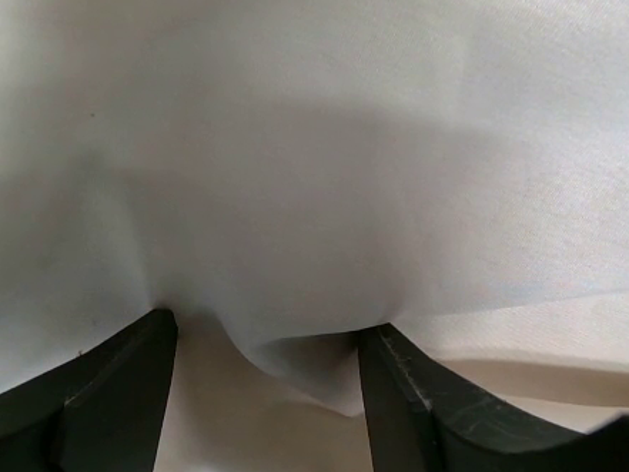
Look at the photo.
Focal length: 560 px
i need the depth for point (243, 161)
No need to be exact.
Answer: About 11cm.
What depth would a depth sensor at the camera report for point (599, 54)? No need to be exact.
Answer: Roughly 9cm.
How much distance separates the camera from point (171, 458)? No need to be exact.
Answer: 18cm.
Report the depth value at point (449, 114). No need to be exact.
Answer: Around 10cm.
